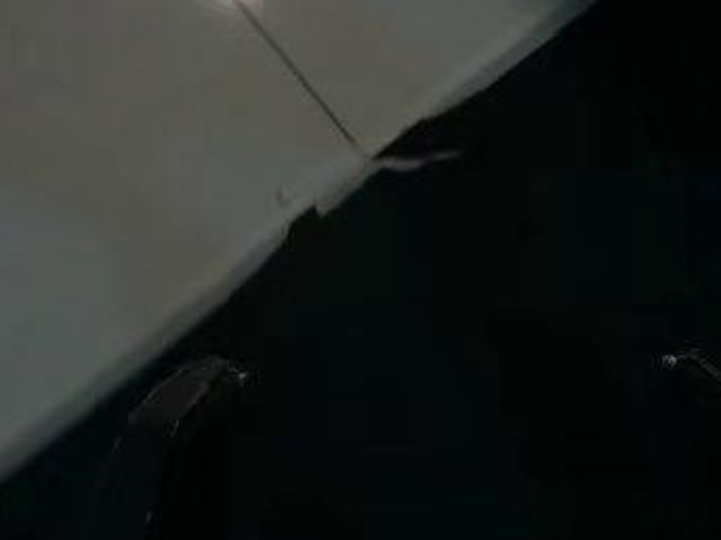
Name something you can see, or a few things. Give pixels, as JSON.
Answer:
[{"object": "black mat", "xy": [574, 396]}]

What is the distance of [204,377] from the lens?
106 millimetres

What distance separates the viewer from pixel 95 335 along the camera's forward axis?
643 mm

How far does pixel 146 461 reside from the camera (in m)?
0.081

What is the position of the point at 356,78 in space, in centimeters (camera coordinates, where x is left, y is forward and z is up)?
(0.3, 72.1, 16.1)

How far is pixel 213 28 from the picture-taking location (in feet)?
2.386

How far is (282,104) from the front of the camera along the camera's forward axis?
70.9 cm

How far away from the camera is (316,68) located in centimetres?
72.0

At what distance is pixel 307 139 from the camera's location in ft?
2.292

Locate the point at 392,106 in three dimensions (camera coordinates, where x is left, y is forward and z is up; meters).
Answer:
(-0.027, 0.713, 0.137)

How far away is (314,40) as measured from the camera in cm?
72.9
